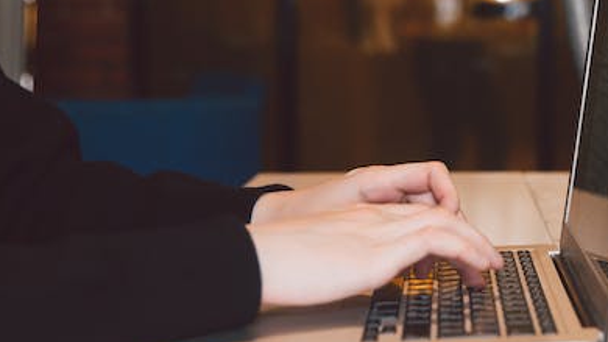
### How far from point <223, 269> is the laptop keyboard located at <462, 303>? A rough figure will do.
about 0.15 metres

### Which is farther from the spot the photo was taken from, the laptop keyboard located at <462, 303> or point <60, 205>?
point <60, 205>

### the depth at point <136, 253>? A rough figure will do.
about 0.97 metres

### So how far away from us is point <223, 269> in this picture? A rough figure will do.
about 0.98 metres

